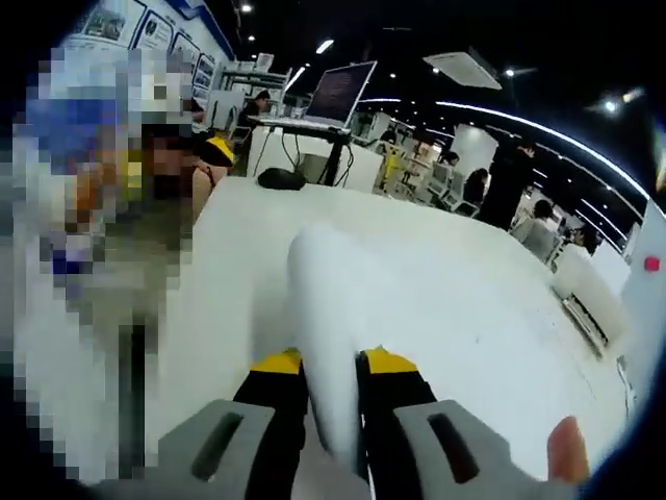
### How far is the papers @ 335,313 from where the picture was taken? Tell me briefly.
Roughly 9.6 cm.

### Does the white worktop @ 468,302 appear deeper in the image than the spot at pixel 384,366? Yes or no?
yes

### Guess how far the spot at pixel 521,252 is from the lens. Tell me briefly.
About 61.6 cm.

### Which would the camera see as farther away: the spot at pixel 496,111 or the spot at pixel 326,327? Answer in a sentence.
The spot at pixel 496,111 is further.

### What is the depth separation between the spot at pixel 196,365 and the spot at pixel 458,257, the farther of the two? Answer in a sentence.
It's 26.2 cm deeper.

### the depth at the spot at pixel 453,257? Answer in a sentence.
It's about 36.9 cm away.

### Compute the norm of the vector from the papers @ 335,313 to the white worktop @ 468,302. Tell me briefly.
Close to 25.2 cm.

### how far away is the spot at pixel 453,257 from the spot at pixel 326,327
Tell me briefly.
approx 36.1 cm

